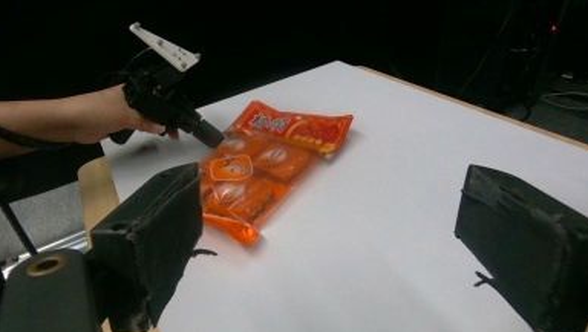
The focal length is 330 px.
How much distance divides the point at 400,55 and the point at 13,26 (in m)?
1.495

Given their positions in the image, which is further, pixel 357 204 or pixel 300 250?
pixel 357 204

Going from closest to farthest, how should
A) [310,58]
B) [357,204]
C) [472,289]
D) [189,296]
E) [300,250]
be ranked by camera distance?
[472,289]
[189,296]
[300,250]
[357,204]
[310,58]

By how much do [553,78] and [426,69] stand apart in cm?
94.7

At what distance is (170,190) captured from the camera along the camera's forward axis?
0.263 feet

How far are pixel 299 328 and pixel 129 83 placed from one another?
1.127 ft

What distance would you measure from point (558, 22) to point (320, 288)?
5.129 ft

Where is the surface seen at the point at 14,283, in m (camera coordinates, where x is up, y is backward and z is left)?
(-0.020, -0.056, 0.047)

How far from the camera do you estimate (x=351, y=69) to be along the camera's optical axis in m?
0.689

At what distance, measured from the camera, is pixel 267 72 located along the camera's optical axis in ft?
4.723

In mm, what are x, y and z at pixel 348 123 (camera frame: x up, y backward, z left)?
(59, -461, -75)

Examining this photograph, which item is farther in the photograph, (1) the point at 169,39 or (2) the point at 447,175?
(1) the point at 169,39

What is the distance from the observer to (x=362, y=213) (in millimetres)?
354

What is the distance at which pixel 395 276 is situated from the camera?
0.288m

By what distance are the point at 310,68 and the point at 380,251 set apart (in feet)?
4.445

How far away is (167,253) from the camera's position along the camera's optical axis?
0.077m

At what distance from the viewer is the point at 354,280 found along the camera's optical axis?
0.948ft

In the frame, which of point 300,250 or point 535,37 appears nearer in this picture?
point 300,250

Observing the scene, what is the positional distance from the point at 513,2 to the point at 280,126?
1284 millimetres

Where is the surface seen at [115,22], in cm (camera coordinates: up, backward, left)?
(47.3, -109.2, 58.5)

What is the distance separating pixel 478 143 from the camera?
0.433 m

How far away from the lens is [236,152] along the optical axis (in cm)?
45.4

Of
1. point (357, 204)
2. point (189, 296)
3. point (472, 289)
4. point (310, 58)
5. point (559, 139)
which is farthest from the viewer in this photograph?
point (310, 58)
